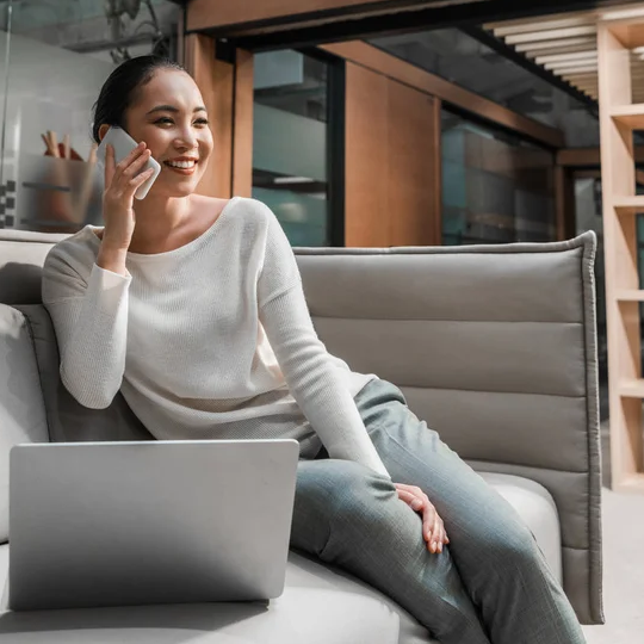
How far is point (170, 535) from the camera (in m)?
0.874
